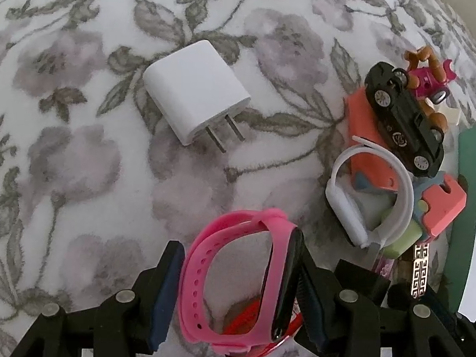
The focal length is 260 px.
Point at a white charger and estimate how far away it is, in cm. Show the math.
Pixel: (191, 84)
Opposite edges: (167, 122), (235, 76)
Span in the image = sqrt((235 - 167)**2 + (122 - 76)**2) = 82 px
Actual span ~ 4.1 cm
Depth = focal length * actual span / span in the image = 260 * 4.1 / 82 = 13.0 cm
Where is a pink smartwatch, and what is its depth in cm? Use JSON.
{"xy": [280, 280], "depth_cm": 8.6}
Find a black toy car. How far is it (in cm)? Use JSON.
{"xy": [406, 128], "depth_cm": 12.0}
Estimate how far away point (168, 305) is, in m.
0.085
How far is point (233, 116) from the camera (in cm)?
14.7
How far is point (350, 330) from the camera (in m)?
0.061
